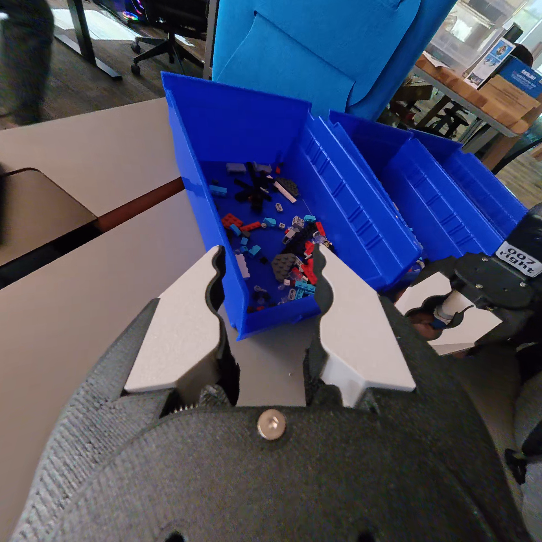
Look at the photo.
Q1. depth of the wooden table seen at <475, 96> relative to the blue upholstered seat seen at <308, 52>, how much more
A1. 705 mm

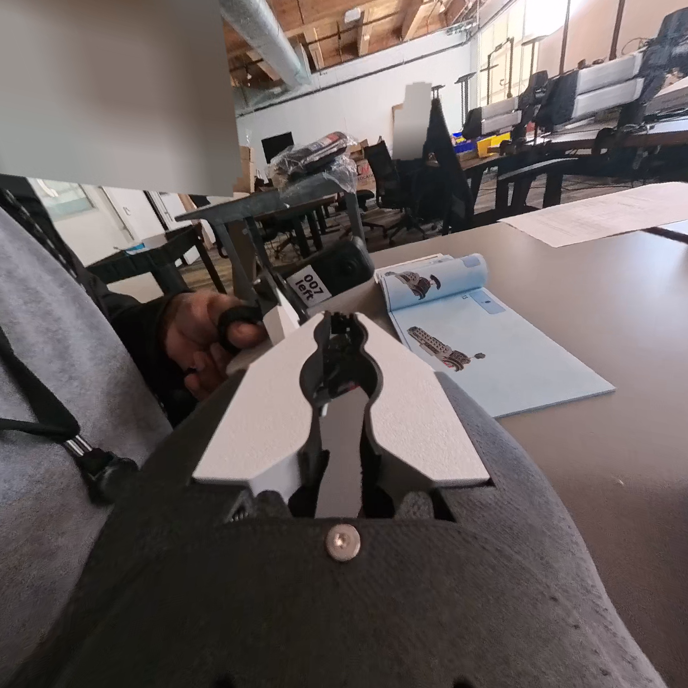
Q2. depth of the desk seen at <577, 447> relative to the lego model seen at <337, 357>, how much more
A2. 39 mm

